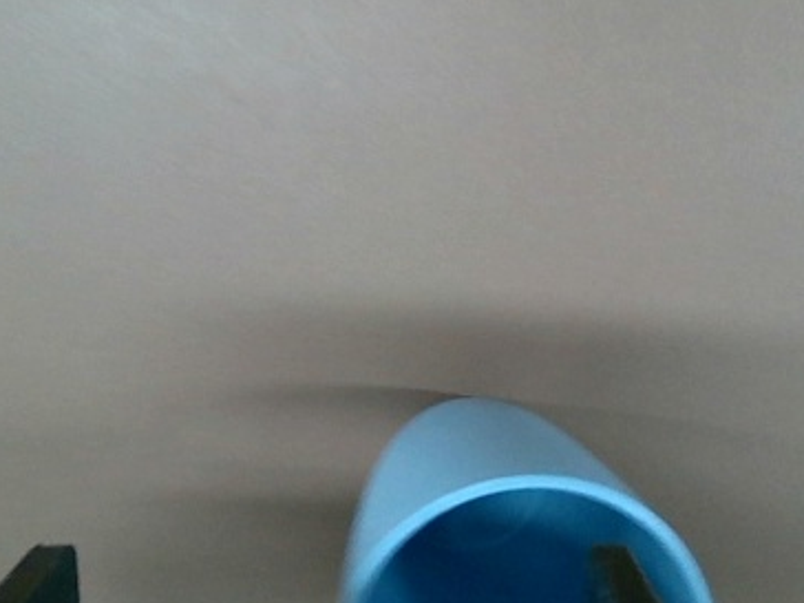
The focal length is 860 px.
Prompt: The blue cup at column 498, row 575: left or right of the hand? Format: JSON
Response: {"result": "right"}

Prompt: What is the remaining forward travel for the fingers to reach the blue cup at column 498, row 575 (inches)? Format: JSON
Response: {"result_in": 3.8}

